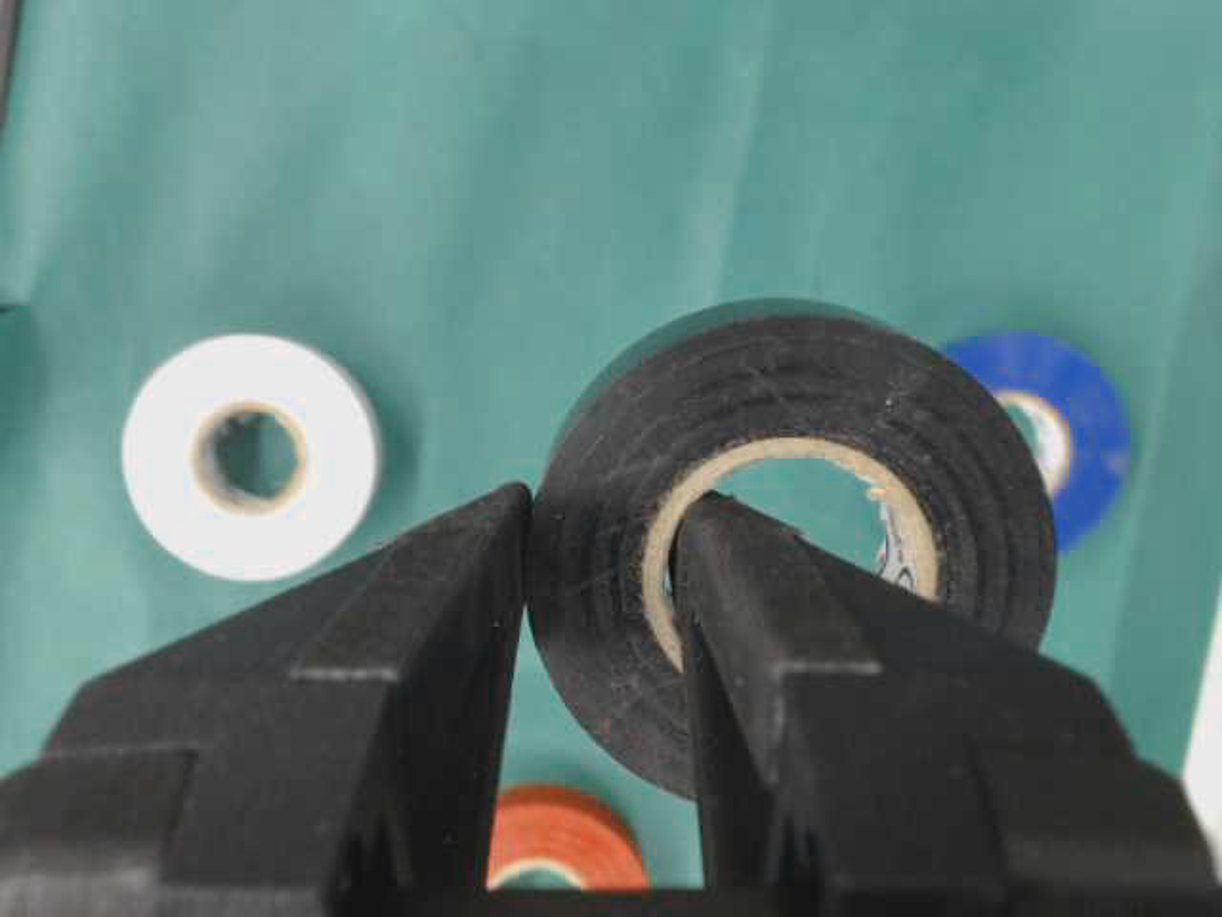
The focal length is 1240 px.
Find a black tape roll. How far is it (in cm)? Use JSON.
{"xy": [808, 377], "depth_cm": 13.9}
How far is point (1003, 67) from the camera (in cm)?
37.3
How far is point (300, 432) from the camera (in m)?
0.370
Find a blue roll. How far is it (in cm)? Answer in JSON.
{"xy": [1037, 373], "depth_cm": 37.2}
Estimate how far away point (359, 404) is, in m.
0.371
